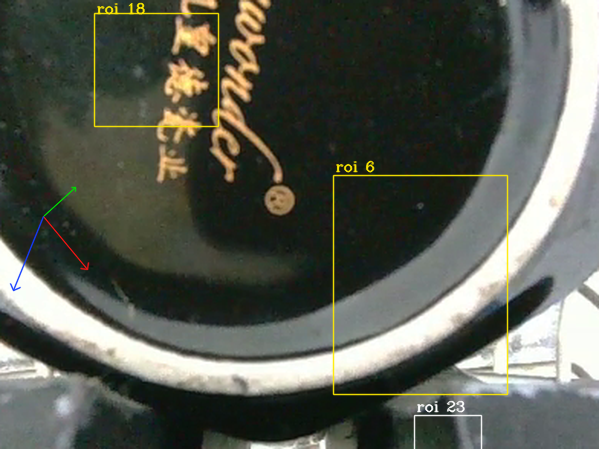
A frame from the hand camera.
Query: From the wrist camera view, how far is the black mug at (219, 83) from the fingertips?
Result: 9.0 centimeters.
